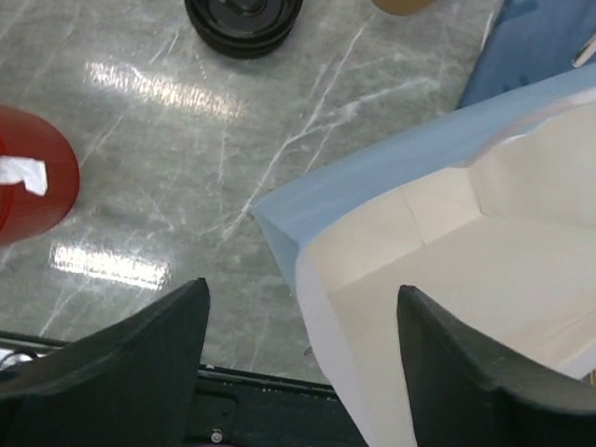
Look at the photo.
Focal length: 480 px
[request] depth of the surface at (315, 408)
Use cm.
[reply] 46.3cm
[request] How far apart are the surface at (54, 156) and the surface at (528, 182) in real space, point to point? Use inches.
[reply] 14.3in
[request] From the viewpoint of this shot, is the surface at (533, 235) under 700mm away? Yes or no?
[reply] yes
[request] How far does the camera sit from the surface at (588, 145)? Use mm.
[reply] 293mm
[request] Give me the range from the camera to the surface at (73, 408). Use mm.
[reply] 71mm
